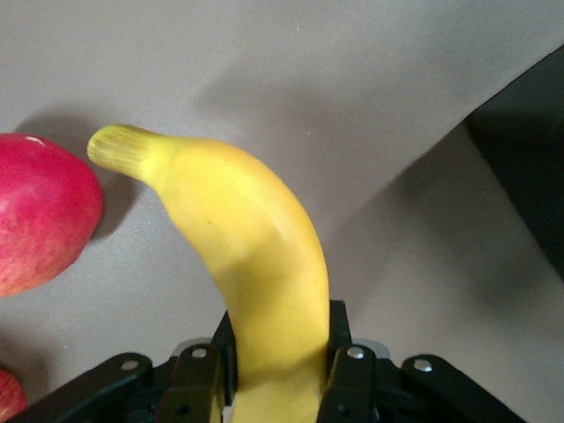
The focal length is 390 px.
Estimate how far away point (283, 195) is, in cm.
12.7
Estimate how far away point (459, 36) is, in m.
0.21
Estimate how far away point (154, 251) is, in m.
0.23
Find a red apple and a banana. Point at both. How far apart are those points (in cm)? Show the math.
Red apple: pixel (46, 194), depth ≈ 17.0 cm
Banana: pixel (251, 230), depth ≈ 12.0 cm
Gap across the image ≈ 10.0 cm
Depth gap = 17.0 - 12.0 = 5.0 cm
Total distance = √(gap across the image² + depth gap²) = √(10.0² + 5.0²) = 11.2 cm
